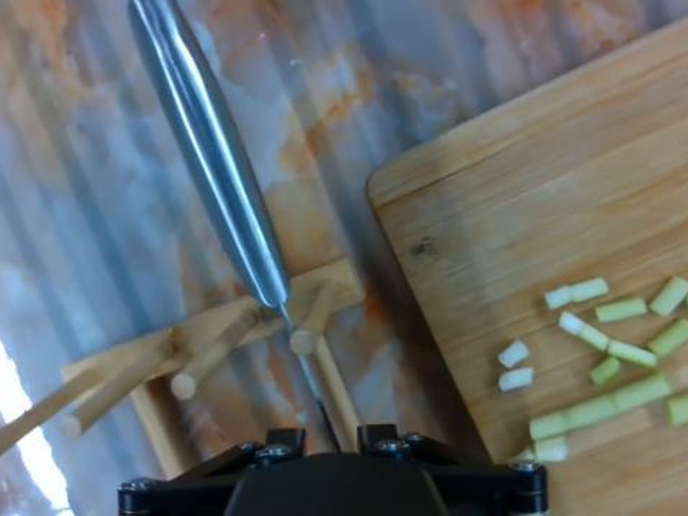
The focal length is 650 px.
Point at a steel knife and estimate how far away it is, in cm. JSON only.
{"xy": [212, 158], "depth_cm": 22.4}
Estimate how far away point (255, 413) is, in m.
0.336
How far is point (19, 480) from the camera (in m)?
0.357
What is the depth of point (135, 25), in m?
0.230
